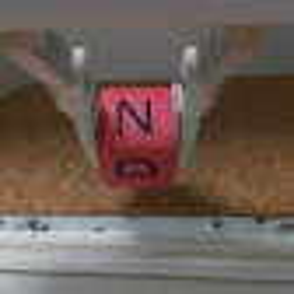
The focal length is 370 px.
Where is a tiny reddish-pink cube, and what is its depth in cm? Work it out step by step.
Pixel: (138, 148)
Opposite edges: (99, 136), (173, 136)
Apparent size = 173 - 99 = 74 px
Real size: about 3.4 cm
Distance from the camera = focal length * real size / apparent size = 370 * 3.4 / 74 = 17.0 cm
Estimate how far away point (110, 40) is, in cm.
45.5
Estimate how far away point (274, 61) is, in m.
0.42
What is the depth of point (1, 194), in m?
0.21
